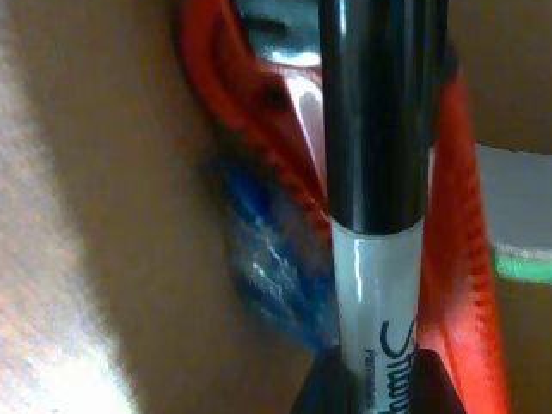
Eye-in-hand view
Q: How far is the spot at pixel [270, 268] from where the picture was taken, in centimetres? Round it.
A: 18 centimetres
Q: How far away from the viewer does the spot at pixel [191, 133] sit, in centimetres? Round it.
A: 17 centimetres
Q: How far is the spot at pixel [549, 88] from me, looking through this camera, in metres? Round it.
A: 0.13 metres
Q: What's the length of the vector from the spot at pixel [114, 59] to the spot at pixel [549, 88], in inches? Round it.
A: 5 inches
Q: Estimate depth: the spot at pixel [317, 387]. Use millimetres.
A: 78 millimetres
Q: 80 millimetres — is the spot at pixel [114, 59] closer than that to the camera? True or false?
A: false
